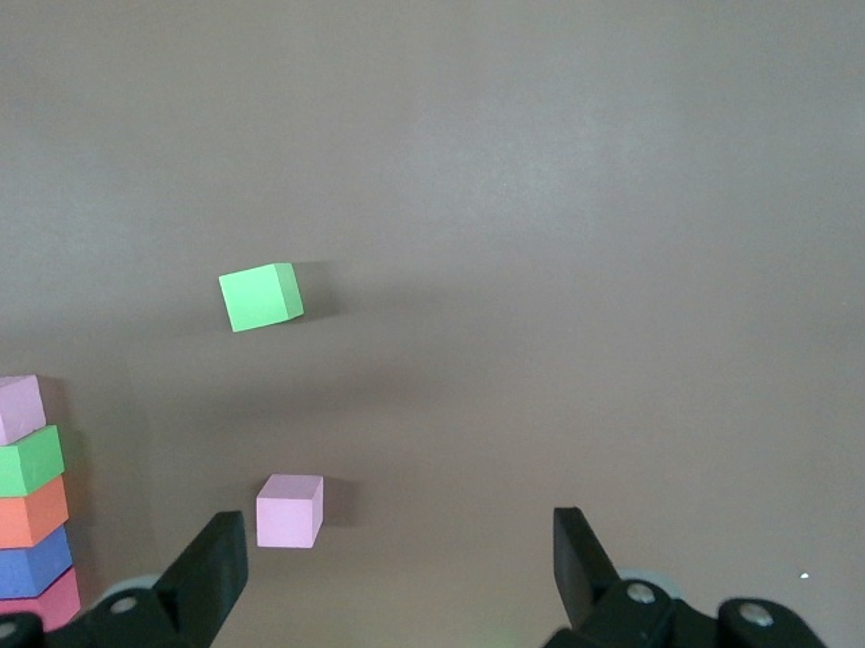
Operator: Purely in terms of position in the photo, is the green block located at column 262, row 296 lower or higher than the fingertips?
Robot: The green block located at column 262, row 296 is higher in the photo.
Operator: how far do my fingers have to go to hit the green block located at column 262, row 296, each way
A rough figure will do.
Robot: 0.16m left, 0.05m up and 0.37m forward in the gripper frame.
